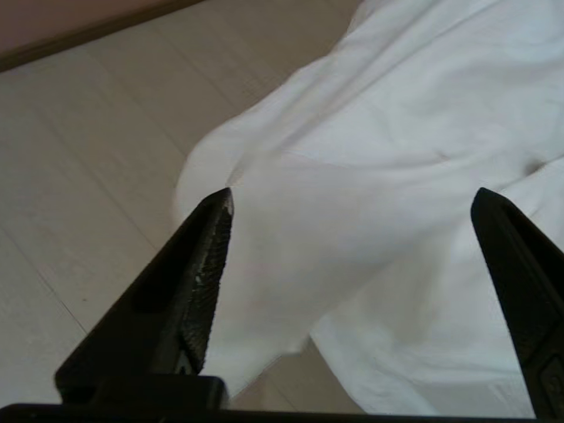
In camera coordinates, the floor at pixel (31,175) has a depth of 900 millimeters.
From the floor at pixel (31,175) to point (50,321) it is 330 millimeters.
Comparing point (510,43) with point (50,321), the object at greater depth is point (50,321).
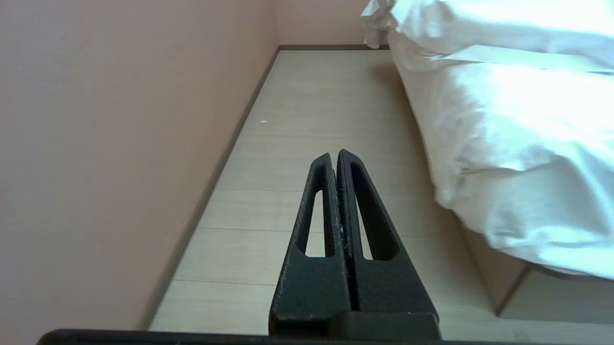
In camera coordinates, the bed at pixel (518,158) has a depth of 462 millimeters.
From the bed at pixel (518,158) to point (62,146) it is 745 millimeters.
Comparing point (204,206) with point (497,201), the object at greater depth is point (204,206).
